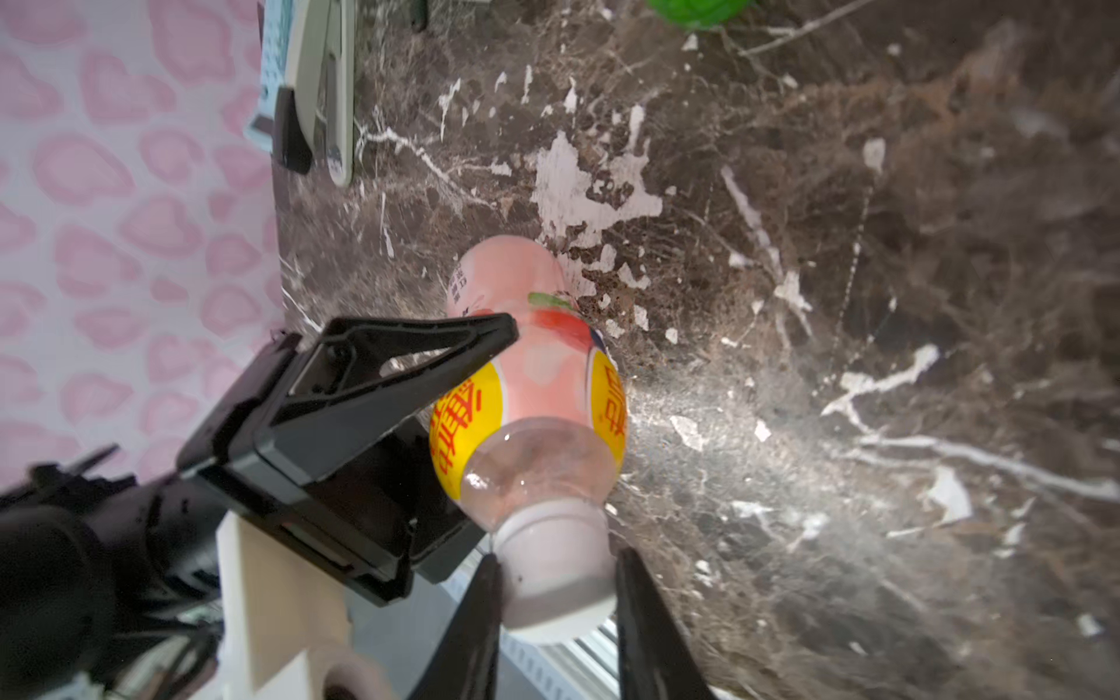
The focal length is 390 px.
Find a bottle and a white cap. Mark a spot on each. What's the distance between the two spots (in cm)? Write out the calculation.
Bottle: pixel (527, 438), depth ≈ 11.1 cm
White cap: pixel (550, 543), depth ≈ 9.3 cm
Offset across the image ≈ 2.1 cm
Depth offset = 11.1 − 9.3 = 1.8 cm
Total distance = √(offset across the image² + depth offset²) = √(2.1² + 1.8²) = 2.8 cm
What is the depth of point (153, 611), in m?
0.149
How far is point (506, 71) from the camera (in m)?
0.258
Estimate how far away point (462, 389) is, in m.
0.127
